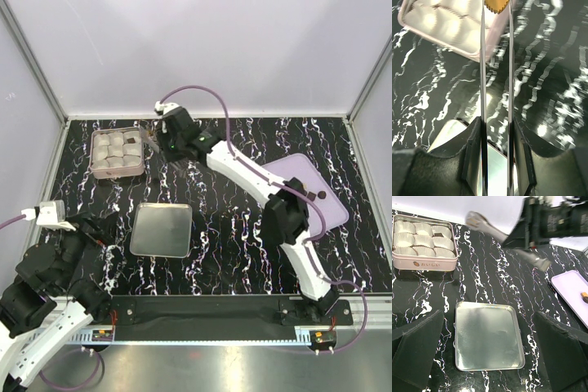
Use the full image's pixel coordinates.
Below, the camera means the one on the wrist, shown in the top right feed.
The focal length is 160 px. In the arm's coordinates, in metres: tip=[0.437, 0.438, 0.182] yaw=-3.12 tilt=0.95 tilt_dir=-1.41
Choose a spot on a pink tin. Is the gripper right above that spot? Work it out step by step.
Pink tin: at (436, 24)
Where the gripper would land: (515, 115)
Offset right in the image ≈ -0.145 m
Offset up in the image ≈ 0.177 m
Image right, in the arm's axes = (cos(yaw), sin(yaw)) = (cos(-3.12), sin(-3.12)) = (-1.000, -0.022)
Image up, in the arm's axes = (-sin(yaw), cos(yaw)) = (0.022, -1.000)
Move = offset right * image right + offset up * image up = -0.145 * (-1.000, -0.022) + 0.177 * (0.022, -1.000) = (0.149, -0.174) m
Target = tip + move = (0.437, 0.438) + (0.149, -0.174) = (0.586, 0.264) m
Distance to move = sqrt(0.149^2 + (-0.174)^2) = 0.229 m
Lined up (within 0.02 m)? 0.229 >= 0.02, so no
